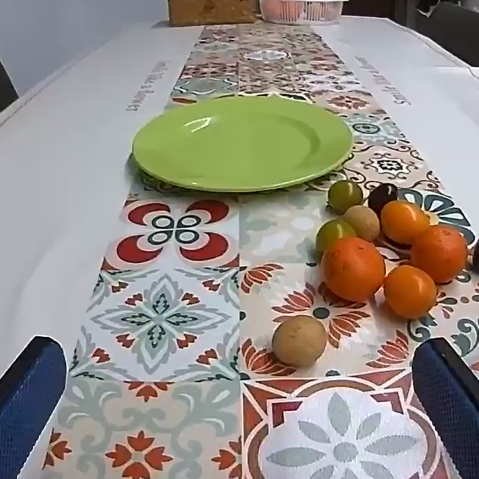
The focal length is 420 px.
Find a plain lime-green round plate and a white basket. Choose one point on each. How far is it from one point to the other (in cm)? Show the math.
Plain lime-green round plate: at (237, 143), depth: about 42.9 cm
White basket: at (291, 6), depth: about 105.7 cm
Difference across the image: about 53.3 cm
Depth difference = 105.7 - 42.9 = 62.8 cm
Total distance = sqrt(difference across the image^2 + depth difference^2) = sqrt(53.3^2 + 62.8^2) = 82.4 cm
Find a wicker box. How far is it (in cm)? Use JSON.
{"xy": [200, 6], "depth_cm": 107.8}
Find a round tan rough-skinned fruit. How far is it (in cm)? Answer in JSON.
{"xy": [298, 341], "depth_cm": 20.4}
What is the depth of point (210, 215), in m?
0.334
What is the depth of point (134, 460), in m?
0.172
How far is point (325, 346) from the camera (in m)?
0.211
